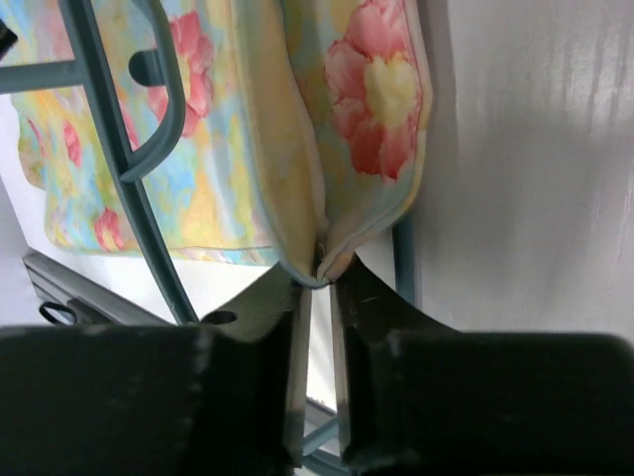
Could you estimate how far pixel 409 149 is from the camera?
0.414ft

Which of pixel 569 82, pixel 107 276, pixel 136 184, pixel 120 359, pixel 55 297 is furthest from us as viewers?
pixel 55 297

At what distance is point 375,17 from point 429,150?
45mm

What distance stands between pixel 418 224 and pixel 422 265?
0.016 meters

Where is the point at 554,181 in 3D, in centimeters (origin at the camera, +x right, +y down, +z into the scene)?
(6.7, -1.1, 10.6)

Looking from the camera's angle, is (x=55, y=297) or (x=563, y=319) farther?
(x=55, y=297)

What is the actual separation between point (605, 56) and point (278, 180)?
3.65 inches

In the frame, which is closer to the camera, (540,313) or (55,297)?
(540,313)

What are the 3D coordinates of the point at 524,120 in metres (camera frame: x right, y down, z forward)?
(0.058, -0.028, 0.106)

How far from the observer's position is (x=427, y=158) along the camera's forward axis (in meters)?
0.129

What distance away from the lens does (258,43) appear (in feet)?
0.399

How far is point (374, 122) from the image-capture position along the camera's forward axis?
13.1 cm

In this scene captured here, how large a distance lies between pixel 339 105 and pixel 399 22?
34 millimetres

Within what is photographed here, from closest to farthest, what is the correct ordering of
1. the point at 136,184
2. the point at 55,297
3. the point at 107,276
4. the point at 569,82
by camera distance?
the point at 569,82
the point at 136,184
the point at 107,276
the point at 55,297

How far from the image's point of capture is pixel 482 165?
117mm

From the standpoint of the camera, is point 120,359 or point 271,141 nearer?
point 120,359

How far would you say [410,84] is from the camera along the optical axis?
4.73 inches

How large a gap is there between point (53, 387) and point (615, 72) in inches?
4.83

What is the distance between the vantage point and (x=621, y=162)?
0.314ft

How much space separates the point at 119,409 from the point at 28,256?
2.281 feet

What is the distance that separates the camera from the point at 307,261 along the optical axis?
0.121 meters

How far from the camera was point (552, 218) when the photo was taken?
11.0cm

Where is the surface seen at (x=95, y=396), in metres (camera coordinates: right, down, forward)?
(-0.021, 0.016, 0.033)
